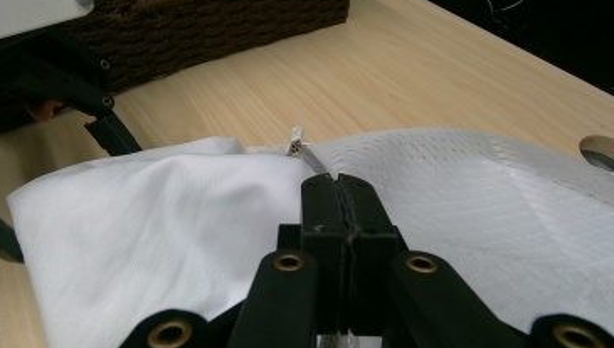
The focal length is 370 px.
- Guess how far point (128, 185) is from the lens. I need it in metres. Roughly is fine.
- I'd estimate 0.18 m.
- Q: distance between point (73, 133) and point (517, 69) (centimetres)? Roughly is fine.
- Roughly 43 cm.
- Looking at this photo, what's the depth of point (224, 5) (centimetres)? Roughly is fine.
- That's 33 cm.
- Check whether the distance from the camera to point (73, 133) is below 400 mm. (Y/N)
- Y
